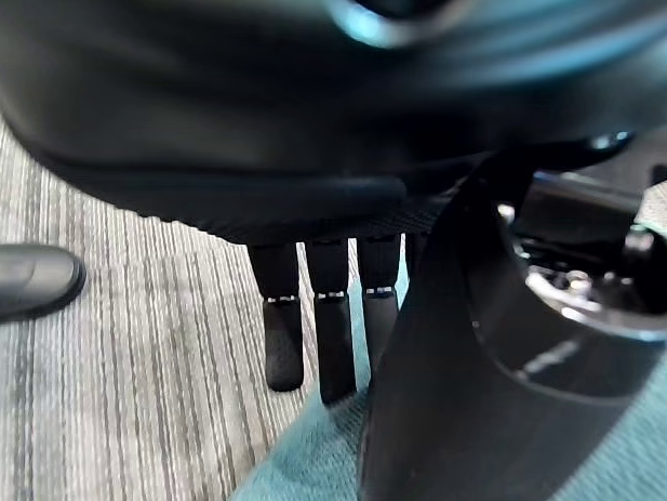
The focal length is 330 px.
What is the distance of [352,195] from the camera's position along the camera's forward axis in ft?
0.217

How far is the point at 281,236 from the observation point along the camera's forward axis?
93 millimetres

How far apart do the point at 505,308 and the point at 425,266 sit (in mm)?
19

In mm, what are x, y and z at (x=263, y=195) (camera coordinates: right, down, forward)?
(-14, -11, 68)

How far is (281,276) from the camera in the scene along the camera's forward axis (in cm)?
14.1

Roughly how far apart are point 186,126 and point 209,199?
0.015 meters

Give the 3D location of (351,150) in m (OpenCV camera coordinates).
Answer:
(0.003, -0.018, 0.059)

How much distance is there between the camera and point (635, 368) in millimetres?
45

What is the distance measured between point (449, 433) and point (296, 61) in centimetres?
7.2

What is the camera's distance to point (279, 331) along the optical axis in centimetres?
14.3

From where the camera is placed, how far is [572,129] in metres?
0.050

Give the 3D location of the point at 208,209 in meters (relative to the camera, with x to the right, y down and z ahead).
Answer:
(-0.026, -0.009, 0.070)

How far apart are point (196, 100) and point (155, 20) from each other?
0.036 feet

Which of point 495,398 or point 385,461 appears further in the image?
point 385,461

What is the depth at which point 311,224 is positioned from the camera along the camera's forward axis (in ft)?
0.281

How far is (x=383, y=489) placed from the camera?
8.5cm

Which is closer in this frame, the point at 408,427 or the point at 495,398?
the point at 495,398

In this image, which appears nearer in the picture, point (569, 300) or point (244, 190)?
point (569, 300)

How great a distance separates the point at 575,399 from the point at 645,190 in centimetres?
3.5

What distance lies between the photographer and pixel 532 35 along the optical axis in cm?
4.2

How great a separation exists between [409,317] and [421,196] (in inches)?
1.02
